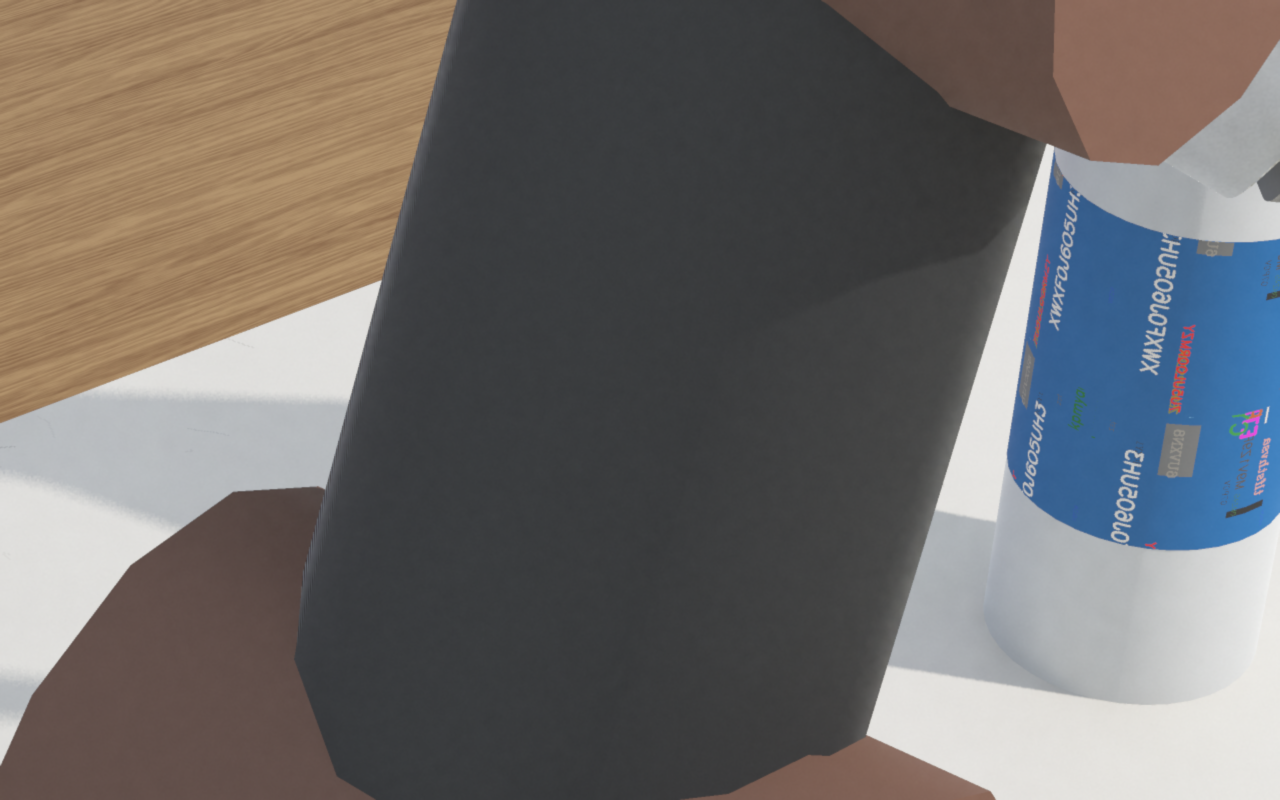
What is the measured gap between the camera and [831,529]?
23.17 inches

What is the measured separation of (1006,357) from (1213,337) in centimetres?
16.6

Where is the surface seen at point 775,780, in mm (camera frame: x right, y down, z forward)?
(17, 47, 598)

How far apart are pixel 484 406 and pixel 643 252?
2.9 cm

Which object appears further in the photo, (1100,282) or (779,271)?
(1100,282)

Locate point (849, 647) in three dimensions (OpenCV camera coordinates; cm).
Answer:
(2.6, 3.1, 60.0)

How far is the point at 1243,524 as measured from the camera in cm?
101.2

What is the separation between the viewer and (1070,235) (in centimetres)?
98.6

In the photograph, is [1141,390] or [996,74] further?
[1141,390]

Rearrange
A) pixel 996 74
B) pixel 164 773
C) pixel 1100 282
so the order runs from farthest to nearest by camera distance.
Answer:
pixel 1100 282, pixel 164 773, pixel 996 74

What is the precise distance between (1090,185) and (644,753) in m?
0.41

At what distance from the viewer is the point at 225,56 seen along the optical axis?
109.33 inches

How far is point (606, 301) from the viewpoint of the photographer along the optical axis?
1.884 ft

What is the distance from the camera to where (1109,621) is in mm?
1020

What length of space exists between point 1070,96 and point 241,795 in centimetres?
13.8

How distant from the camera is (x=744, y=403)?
57.7 centimetres

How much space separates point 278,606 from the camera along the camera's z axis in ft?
2.03

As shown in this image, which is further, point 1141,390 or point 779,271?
point 1141,390

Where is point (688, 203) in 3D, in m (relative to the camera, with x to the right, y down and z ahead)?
(0.006, -0.023, 0.570)

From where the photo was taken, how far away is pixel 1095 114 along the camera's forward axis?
22.08 inches

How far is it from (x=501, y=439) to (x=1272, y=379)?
0.43 meters

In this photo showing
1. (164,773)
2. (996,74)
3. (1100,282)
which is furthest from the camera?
(1100,282)
